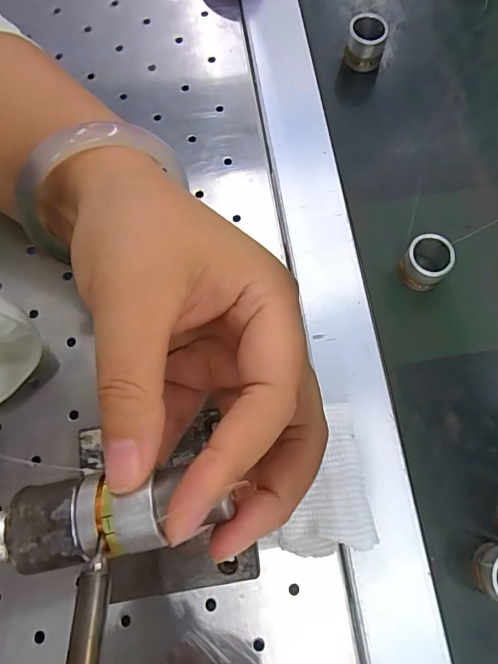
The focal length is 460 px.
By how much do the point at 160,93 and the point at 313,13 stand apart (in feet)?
0.412

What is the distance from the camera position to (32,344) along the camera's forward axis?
0.788 ft

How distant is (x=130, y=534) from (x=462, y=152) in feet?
0.945

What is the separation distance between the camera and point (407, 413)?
0.795 ft

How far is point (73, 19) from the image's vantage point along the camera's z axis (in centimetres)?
32.6

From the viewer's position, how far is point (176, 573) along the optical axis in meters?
0.213

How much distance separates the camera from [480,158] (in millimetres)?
288

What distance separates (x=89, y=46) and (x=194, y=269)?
0.840 ft

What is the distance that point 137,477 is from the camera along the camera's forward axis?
0.141m

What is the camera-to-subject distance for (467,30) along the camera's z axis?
0.312 meters

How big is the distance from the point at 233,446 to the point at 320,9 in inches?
12.96

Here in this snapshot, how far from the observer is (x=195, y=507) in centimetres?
12.6

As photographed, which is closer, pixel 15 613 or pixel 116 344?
pixel 116 344

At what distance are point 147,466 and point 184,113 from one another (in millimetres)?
243

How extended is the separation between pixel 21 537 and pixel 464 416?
208 millimetres

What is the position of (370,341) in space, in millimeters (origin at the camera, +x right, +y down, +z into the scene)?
(69, 5, 251)

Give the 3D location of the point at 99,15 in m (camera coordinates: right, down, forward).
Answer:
(-0.099, -0.218, 0.325)

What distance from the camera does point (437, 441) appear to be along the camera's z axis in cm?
23.9

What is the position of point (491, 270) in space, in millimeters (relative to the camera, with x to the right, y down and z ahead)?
(147, -38, 265)
